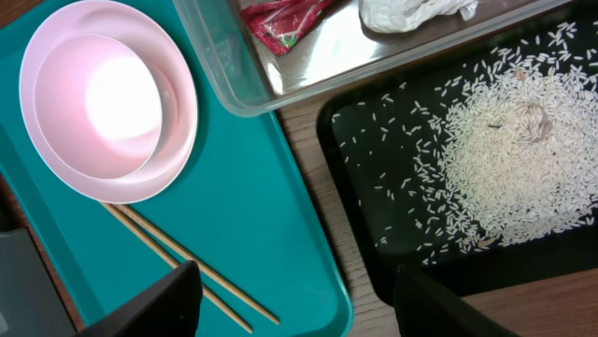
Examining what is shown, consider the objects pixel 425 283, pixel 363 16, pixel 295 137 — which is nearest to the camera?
pixel 425 283

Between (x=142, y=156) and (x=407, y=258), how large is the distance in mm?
279

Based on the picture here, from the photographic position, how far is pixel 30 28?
0.294 m

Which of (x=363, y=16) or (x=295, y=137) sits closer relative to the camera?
(x=363, y=16)

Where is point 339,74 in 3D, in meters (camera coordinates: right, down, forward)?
(0.038, -0.081, 0.265)

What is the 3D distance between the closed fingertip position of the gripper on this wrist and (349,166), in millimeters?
192

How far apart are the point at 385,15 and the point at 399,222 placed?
17.5 cm

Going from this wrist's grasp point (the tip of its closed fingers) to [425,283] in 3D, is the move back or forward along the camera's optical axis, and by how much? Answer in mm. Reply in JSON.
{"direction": "back", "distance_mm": 18}

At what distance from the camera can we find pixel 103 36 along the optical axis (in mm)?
253

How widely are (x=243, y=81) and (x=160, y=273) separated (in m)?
0.243

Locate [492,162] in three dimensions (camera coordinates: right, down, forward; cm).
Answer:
(16.5, -0.4, 25.2)

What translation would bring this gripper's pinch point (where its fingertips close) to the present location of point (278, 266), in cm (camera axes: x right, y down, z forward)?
(-1.8, 6.6, 21.4)

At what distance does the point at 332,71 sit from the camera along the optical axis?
26.4cm

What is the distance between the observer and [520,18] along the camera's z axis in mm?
154

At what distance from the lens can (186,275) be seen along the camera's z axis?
0.276 feet

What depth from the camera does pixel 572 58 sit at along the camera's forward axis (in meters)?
0.232

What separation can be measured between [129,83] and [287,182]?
0.180 metres

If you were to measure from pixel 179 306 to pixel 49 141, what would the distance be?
28.0 cm

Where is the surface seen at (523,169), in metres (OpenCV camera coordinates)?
(0.189, 0.002, 0.249)

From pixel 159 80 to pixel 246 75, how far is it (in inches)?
3.16

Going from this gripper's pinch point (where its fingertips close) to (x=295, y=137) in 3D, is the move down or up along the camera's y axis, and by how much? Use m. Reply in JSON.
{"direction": "up", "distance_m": 0.063}

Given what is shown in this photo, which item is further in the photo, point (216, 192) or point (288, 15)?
point (216, 192)

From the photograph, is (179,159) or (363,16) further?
(179,159)

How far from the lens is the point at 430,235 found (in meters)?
0.278

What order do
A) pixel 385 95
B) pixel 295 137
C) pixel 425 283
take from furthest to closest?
pixel 295 137 > pixel 385 95 > pixel 425 283

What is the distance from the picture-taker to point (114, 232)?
0.334 meters

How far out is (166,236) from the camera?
323mm
